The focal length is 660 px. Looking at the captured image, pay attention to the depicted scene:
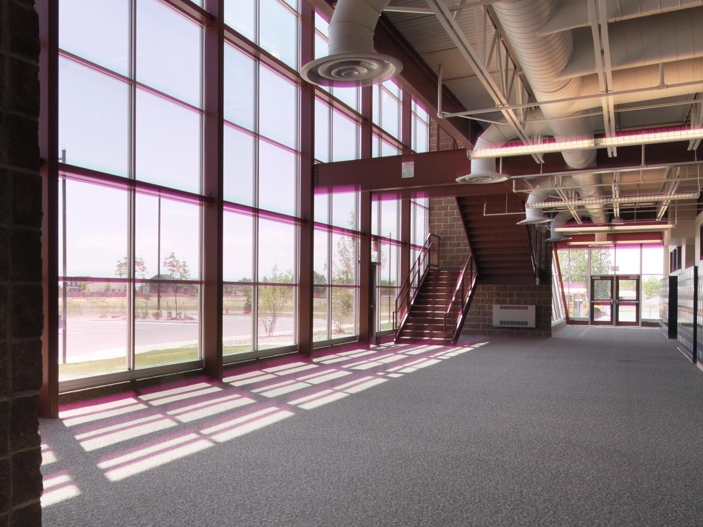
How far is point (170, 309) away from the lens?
842 centimetres

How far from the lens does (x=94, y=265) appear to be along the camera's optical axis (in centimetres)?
742

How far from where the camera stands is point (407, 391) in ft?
28.2

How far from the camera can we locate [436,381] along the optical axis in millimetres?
9690

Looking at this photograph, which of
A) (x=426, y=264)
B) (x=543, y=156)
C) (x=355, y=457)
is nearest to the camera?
(x=355, y=457)

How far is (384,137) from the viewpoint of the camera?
15.3m

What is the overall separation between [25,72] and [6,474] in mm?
1321

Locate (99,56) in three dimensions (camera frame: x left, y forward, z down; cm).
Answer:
(297, 738, -242)

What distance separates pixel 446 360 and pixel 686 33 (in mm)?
7119

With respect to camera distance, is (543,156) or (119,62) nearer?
(119,62)

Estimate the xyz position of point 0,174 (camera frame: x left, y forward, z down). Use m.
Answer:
(1.12, 1.99, -0.28)

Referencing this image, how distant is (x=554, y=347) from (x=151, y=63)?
1144cm

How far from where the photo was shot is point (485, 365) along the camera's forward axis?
38.8 ft

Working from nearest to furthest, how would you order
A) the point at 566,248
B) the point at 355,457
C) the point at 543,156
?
the point at 355,457
the point at 543,156
the point at 566,248

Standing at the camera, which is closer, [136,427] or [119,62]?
[136,427]

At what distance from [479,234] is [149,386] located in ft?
39.4

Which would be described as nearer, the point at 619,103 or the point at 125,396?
the point at 125,396

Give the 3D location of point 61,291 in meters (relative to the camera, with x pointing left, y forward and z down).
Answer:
(3.16, 6.88, 0.29)

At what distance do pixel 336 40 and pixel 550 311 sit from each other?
14936 millimetres

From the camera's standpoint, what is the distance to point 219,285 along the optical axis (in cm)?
886

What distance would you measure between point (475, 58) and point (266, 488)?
16.1 feet

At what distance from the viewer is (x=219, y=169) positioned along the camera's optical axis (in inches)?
350

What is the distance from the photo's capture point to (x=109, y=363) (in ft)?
38.1
